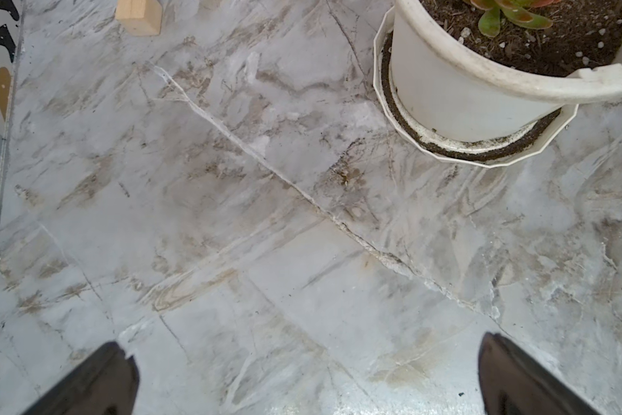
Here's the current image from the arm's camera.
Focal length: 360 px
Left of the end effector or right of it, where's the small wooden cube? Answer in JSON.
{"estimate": "left"}

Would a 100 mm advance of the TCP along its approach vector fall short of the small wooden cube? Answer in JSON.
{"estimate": true}

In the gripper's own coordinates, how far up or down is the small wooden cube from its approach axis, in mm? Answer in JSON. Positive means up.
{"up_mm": 50}

